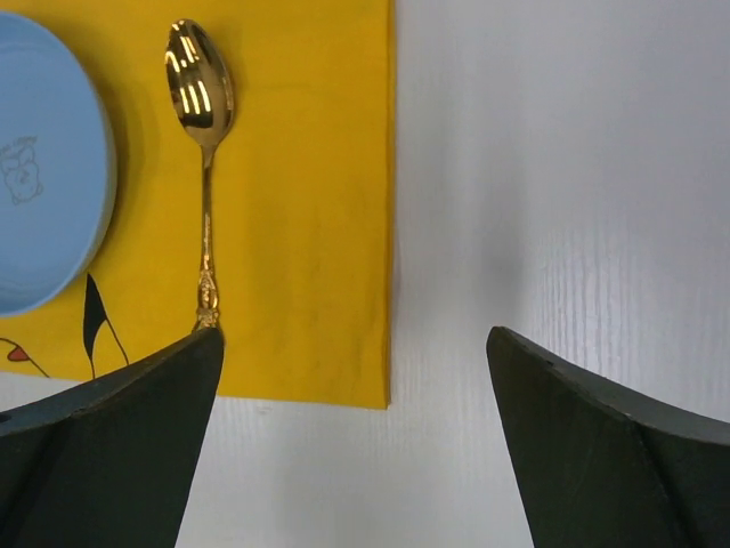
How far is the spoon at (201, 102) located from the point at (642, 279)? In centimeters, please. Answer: 25.6 centimeters.
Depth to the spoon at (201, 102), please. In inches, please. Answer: 10.0 inches.
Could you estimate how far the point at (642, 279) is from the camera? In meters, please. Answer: 0.221 meters.
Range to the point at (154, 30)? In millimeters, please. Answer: 286 millimeters.
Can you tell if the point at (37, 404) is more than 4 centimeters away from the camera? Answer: Yes.
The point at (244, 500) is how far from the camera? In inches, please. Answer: 11.4 inches.
